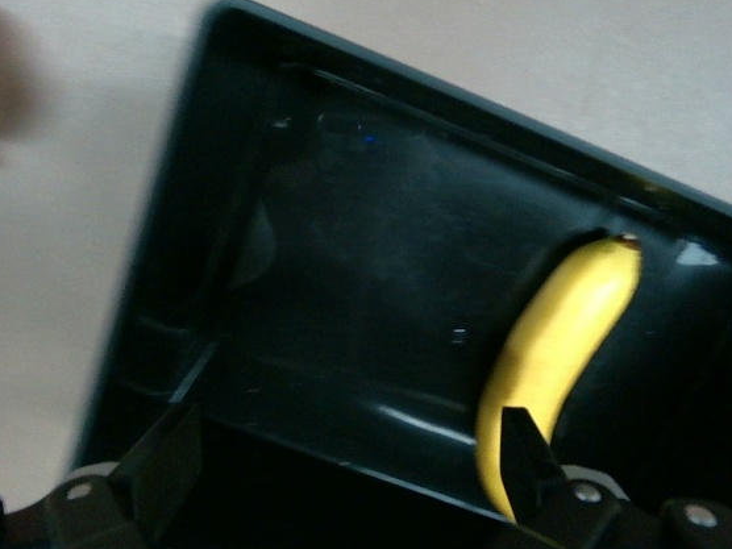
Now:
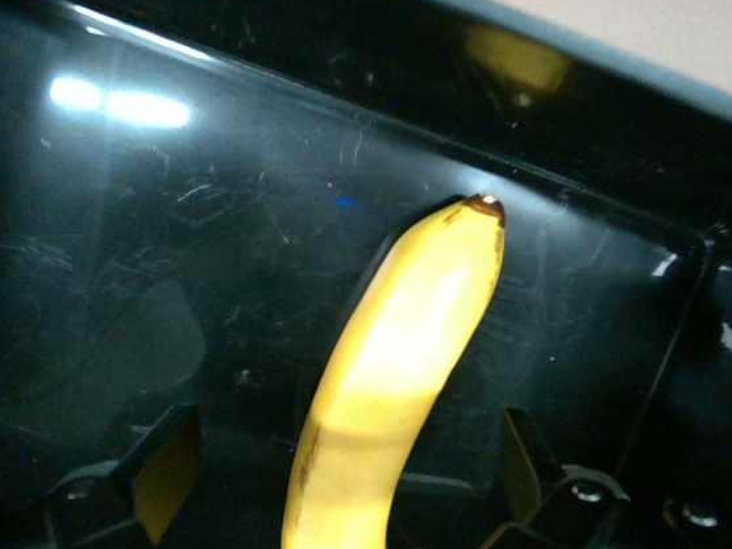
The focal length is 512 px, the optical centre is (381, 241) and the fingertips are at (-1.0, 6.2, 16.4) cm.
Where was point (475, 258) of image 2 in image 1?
[622, 275]
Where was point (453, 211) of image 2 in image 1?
[607, 245]
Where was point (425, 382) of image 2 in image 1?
[587, 343]
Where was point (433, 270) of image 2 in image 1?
[596, 281]
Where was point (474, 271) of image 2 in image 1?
[620, 282]
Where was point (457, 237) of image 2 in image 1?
[612, 263]
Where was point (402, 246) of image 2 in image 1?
[573, 265]
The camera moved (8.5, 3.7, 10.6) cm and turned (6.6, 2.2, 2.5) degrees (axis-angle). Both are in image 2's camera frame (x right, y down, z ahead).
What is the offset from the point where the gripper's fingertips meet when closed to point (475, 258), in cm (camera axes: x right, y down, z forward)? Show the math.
In image 1: (622, 275)
Lens distortion: small
With the camera's turn undone = (622, 275) rotated by (-6.6, -2.2, -2.5) degrees = (604, 324)
Shift in x = 604 - 475 = 129 px
Pixels from centre = 604 - 381 = 223 px
Depth = (focal length * move right - pixels from centre * move ahead) / shift = (512 * 8.5 - 223 * 10.6) / 129 = (4352 - 2363.8) / 129 = 1988.2 / 129 = 15.4 cm
Right of the camera = (x - centre x) * depth / focal length = (475 - 381) * 15.4 / 512 = 2.8 cm
Down from the camera = (y - centre y) * depth / focal length = (258 - 241) * 15.4 / 512 = 0.5 cm
From the fingertips = (right, down, depth) - fingertips = (2.8, 0.5, 15.4) - (-1.0, 6.2, 16.4) = (3.8, -5.7, -1.0) cm
If I closed now, would that point be between the fingertips? no
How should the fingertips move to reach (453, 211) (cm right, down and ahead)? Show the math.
In image 1: (607, 245)
Lens distortion: small
With the camera's turn undone = (607, 245) rotated by (-6.6, -2.2, -2.5) degrees = (586, 294)
Shift in x = 586 - 453 = 133 px
Pixels from centre = 586 - 381 = 205 px
Depth = (focal length * move right - pixels from centre * move ahead) / shift = (512 * 8.5 - 205 * 10.6) / 133 = (4352 - 2173) / 133 = 2179 / 133 = 16.4 cm
Right of the camera = (x - centre x) * depth / focal length = (453 - 381) * 16.4 / 512 = 2.3 cm
Down from the camera = (y - centre y) * depth / focal length = (211 - 241) * 16.4 / 512 = -1.0 cm
From the fingertips = (right, down, depth) - fingertips = (2.3, -1.0, 16.4) - (-1.0, 6.2, 16.4) = (3.3, -7.2, 0.0) cm
If I closed now, would that point be between the fingertips? no
